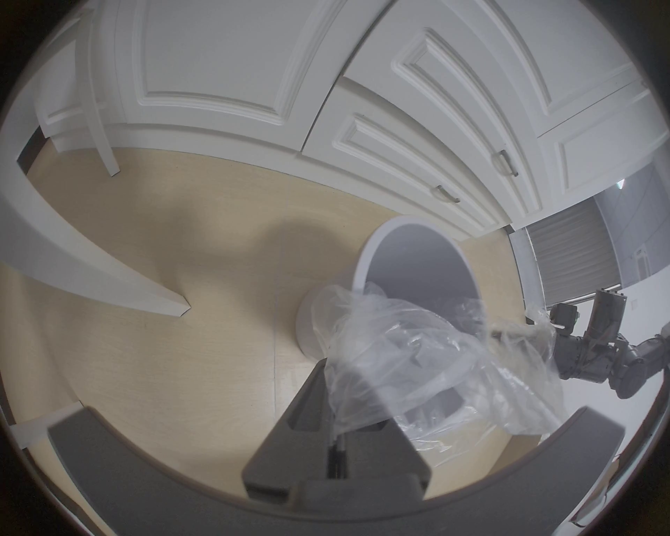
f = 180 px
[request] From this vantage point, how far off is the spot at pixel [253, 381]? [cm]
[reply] About 26.7 centimetres.
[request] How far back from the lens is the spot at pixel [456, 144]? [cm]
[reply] About 27.4 centimetres.
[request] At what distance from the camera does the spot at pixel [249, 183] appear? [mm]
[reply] About 361 millimetres.
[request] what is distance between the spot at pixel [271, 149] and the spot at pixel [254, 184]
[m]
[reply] About 0.086 metres.
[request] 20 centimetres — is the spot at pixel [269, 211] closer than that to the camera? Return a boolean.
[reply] False
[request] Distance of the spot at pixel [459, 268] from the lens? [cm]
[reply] About 22.3 centimetres.
